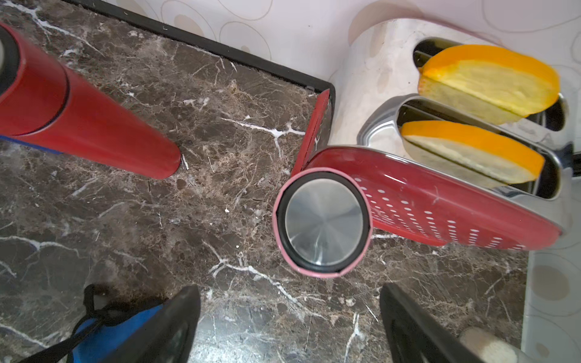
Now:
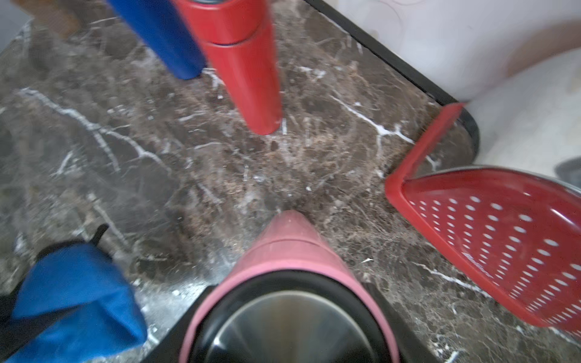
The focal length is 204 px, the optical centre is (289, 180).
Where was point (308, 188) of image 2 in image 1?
[226, 210]
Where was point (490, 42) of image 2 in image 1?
[329, 34]
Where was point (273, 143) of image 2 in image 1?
[179, 182]
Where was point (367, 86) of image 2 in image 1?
[251, 98]
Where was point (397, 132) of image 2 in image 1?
[289, 129]
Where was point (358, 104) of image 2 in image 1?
[248, 117]
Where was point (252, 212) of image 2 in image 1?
[179, 255]
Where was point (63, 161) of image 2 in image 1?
out of view
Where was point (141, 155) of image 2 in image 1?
[38, 248]
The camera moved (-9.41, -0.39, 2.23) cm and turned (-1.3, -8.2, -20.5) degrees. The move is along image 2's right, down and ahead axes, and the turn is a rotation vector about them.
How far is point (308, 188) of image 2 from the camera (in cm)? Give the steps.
Same point in image 1: (226, 210)
Lens distortion: small
Without the rotation = (226, 210) rotated by (1.3, 8.2, 20.5) degrees = (251, 186)
Parallax in x = 251 − 308 = -57 px
Pixels from centre = 251 − 289 = -38 px
Depth = (focal length × move right − pixels from centre × move ahead) / parallax = (204 × (-9.41) − (-38) × 2.23) / (-57) = (-1919.64 − (-84.74)) / (-57) = -1834.9 / (-57) = 32.2 cm
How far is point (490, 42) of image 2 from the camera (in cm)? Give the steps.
Same point in image 1: (329, 34)
Lens distortion: small, but non-square pixels can throw off triangulation
Depth by eye ≈ 27.6 cm
